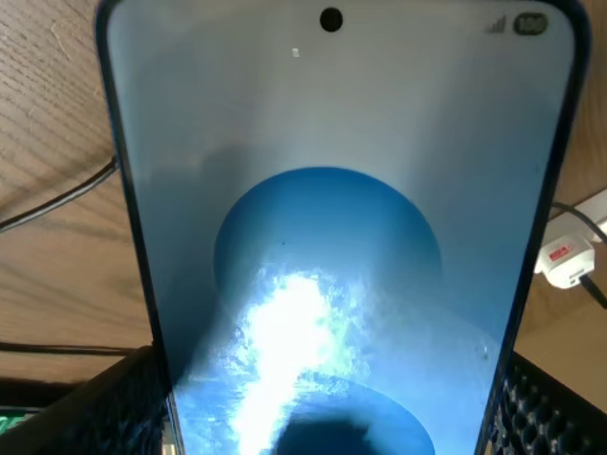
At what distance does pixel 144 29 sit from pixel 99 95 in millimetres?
141

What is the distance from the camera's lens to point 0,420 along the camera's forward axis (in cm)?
37.1

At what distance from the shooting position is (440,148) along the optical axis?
6.5cm

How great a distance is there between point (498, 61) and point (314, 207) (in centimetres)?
3.7

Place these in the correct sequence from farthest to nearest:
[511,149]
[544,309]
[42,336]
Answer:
1. [544,309]
2. [42,336]
3. [511,149]

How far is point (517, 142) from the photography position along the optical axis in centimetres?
6.3

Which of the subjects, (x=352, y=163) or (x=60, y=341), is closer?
(x=352, y=163)

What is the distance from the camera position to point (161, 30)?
0.064 meters

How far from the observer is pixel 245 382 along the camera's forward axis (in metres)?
0.090

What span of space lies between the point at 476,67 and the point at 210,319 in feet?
0.218

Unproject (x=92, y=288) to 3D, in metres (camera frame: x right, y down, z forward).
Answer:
(-0.144, 0.042, 0.293)

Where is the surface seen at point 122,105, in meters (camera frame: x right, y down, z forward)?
(-0.030, -0.020, 0.069)

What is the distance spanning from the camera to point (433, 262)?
74 millimetres

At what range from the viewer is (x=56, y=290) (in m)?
0.284

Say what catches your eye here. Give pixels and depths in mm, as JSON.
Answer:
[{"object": "white adapter plug", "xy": [572, 250], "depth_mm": 376}, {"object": "phone", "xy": [329, 190], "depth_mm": 71}]

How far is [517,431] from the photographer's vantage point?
7.9 centimetres

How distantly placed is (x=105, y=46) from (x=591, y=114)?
0.338 metres

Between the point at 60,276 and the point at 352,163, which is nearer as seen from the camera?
the point at 352,163
